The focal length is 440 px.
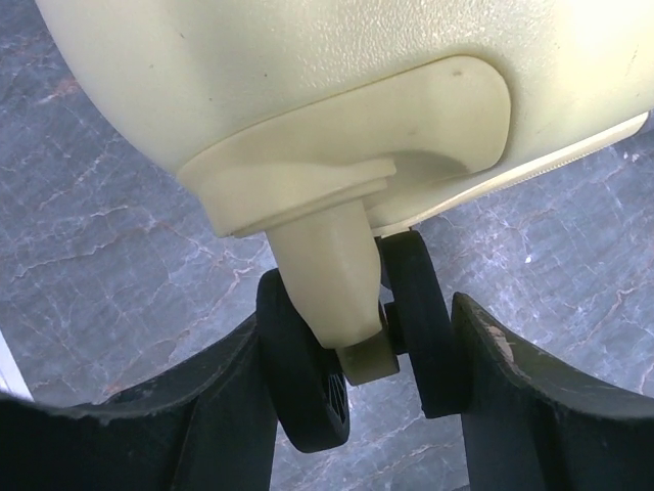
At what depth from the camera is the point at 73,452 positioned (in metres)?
0.048

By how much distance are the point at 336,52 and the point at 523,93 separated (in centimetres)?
4.3

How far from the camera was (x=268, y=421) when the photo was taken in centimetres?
11.2

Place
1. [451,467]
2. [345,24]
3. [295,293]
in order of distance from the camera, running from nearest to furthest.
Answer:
[345,24] < [295,293] < [451,467]

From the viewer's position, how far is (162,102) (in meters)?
0.082

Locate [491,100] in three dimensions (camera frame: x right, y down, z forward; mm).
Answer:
(35, -31, 91)

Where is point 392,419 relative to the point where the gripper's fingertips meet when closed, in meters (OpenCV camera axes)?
(0.036, 0.114, 0.184)

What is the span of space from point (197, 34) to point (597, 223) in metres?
0.326

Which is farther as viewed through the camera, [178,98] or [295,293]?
[295,293]

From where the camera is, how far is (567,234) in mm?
312

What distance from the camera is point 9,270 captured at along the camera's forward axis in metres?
0.324

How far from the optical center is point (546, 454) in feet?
0.200

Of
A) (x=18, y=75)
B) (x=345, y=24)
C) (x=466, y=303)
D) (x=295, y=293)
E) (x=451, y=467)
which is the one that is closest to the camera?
(x=345, y=24)

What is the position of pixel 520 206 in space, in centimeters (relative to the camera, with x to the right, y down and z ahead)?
(14.2, -2.9, 31.1)

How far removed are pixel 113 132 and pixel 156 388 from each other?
276 millimetres

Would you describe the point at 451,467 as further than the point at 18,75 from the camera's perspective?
Yes

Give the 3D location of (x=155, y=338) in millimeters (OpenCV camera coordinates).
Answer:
(-120, 66, 328)

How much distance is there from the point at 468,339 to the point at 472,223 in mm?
217

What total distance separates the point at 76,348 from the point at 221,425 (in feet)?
0.979

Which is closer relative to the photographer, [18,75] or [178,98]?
[178,98]

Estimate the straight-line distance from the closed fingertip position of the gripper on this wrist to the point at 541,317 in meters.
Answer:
0.230

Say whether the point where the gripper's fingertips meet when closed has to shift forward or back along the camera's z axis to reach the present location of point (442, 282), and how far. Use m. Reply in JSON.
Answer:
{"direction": "forward", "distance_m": 0.170}

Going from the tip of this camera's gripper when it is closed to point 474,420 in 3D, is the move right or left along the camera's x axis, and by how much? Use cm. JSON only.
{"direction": "right", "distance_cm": 2.2}

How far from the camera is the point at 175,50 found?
76 mm

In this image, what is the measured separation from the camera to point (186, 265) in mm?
321

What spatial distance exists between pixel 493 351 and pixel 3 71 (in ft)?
1.152

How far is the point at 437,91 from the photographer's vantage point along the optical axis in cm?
8.7
